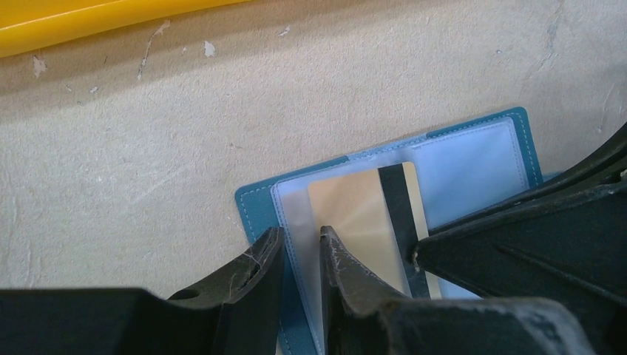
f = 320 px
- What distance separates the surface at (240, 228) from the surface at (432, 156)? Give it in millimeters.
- Roughly 103 millimeters.
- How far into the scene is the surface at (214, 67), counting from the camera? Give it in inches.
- 5.8 inches from the camera.
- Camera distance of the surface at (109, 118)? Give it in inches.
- Roughly 5.5 inches from the viewpoint.
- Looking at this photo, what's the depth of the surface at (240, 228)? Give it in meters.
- Estimated at 0.152 meters.
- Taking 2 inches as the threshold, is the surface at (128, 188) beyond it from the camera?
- Yes.
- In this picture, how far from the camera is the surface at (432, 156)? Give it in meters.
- 0.164 meters or so.
